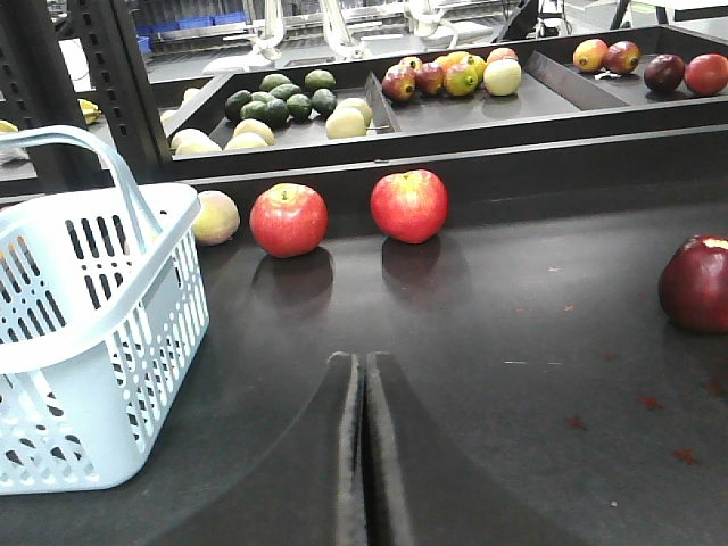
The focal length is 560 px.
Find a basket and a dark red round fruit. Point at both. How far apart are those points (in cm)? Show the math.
Basket: pixel (105, 317), depth ≈ 35.7 cm
Dark red round fruit: pixel (666, 68), depth ≈ 113.8 cm
Offset in the image plane ≈ 87.7 cm
Depth offset = 113.8 - 35.7 = 78.1 cm
Total distance = √(offset in the image plane² + depth offset²) = √(87.7² + 78.1²) = 117.4 cm
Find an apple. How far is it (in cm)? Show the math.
Location: (289, 215)
Edge pixels: (249, 220), (327, 220)
Size in pixels = 327 - 249 = 78 px
True size ≈ 9.7 cm
Depth = focal length · true size / size in pixels = 560 · 9.7 / 78 = 69.6 cm
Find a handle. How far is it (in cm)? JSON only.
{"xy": [54, 133], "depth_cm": 39.0}
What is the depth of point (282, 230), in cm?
68.6
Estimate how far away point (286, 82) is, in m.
1.492
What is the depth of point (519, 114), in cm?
118.1
